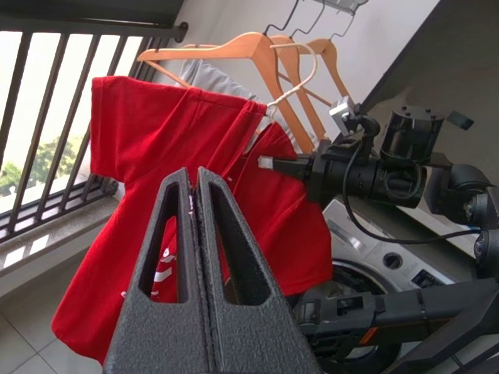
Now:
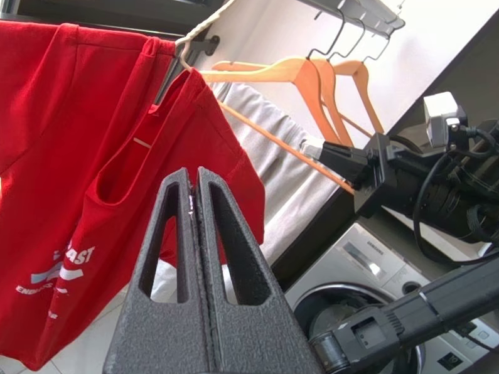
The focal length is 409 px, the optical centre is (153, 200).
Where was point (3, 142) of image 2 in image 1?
moved
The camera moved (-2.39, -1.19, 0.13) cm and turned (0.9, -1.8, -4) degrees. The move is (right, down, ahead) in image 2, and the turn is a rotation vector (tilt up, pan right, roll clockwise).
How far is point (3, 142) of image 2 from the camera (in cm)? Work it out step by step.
Match in image 1: it moved, so can't triangulate
Depth by eye ≈ 41.9 cm
